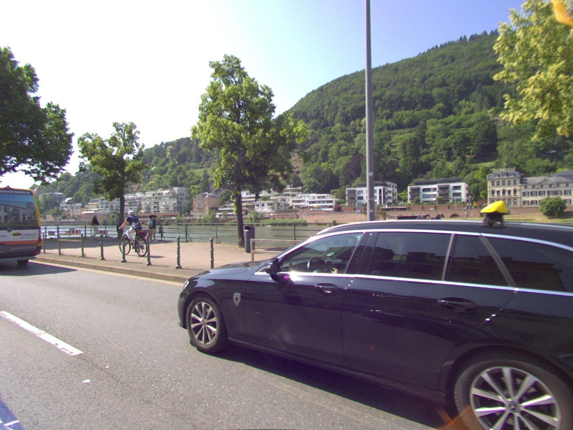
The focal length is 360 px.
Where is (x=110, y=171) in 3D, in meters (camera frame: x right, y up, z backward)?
(-11.05, 2.68, -21.85)

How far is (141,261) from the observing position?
1184cm

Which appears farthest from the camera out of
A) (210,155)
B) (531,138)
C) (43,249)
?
(210,155)

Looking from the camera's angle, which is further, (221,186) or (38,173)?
(38,173)

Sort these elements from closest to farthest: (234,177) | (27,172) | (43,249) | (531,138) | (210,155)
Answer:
(531,138) → (43,249) → (234,177) → (210,155) → (27,172)

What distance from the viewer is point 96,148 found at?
72.5ft

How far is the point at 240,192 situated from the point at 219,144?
228 cm

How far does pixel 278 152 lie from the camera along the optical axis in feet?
49.2

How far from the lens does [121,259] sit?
12.4 metres

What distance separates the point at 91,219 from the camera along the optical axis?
24120 millimetres

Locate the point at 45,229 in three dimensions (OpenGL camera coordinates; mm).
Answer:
(-8095, -474, -11539)

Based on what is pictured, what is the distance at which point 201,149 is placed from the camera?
48.6 ft

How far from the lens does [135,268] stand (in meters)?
10.2

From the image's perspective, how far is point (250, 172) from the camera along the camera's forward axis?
54.7ft

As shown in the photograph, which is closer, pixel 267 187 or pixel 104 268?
pixel 104 268

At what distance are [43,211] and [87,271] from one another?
9.18 feet

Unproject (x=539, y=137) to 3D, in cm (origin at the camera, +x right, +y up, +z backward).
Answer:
(603, 180, -891)

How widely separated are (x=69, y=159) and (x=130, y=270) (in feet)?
77.1

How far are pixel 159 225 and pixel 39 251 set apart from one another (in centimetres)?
1064

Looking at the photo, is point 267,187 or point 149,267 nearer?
point 149,267

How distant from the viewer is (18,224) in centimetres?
1080

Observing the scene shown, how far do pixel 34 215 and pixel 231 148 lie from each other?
23.1ft

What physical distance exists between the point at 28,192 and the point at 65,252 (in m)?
5.55
